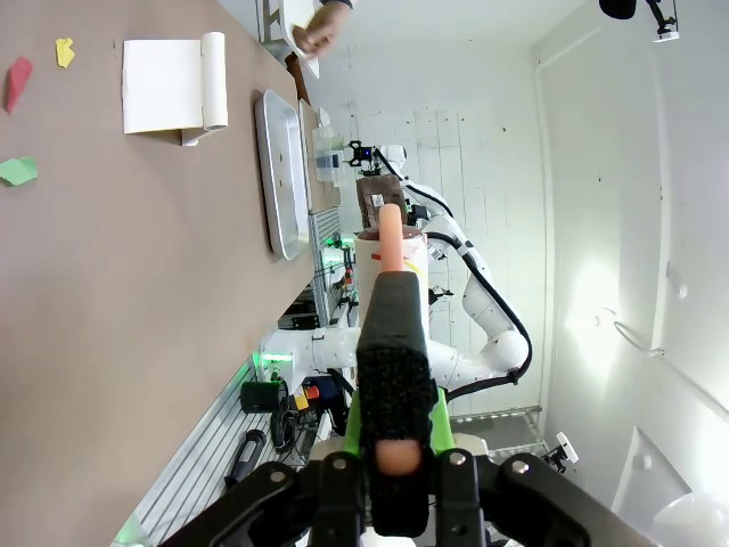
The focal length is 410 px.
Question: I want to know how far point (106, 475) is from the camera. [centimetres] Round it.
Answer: Around 28 cm

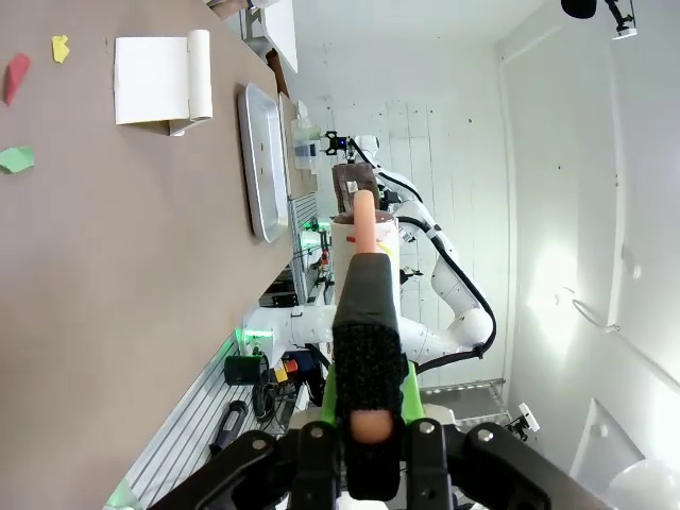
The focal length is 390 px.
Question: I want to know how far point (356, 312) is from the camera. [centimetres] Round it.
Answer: Around 11 cm

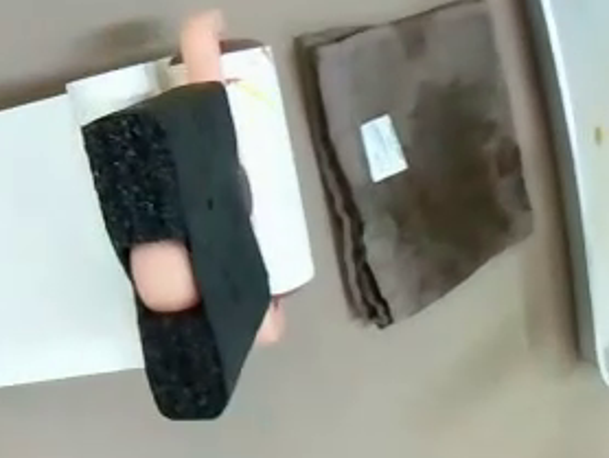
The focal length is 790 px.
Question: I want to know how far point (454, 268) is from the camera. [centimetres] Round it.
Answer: Around 48 cm

